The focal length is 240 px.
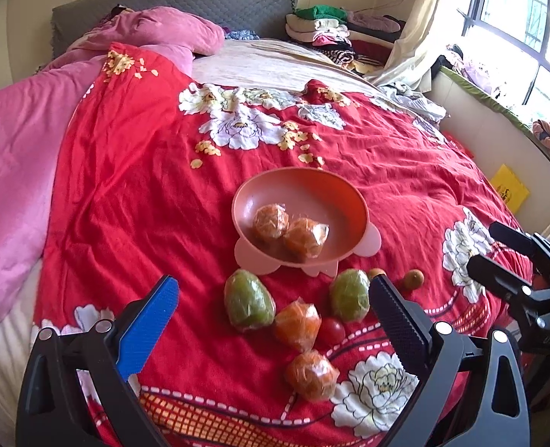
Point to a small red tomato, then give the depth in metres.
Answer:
(332,331), 0.190 metres

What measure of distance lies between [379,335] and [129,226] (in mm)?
298

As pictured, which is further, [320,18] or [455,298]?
[320,18]

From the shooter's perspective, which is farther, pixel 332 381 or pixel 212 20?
pixel 212 20

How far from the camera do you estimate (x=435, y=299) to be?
0.737ft

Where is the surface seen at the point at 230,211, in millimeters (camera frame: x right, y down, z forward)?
(-49, -13, 261)

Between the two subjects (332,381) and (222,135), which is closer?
(332,381)

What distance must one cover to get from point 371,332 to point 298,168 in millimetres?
212

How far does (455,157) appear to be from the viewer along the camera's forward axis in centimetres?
45.5

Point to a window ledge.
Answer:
(509, 114)

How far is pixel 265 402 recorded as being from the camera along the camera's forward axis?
150mm

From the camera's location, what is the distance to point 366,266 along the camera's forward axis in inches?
9.69

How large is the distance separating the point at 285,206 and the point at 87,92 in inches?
13.86

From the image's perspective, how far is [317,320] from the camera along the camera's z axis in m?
0.18

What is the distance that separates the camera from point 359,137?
40.1 cm

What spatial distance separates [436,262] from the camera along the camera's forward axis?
0.25 m

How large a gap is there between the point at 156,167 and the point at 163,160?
0.064ft

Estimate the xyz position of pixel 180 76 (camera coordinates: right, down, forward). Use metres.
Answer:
(-0.207, -0.320, 0.418)

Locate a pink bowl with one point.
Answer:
(304, 187)

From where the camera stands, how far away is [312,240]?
0.23m
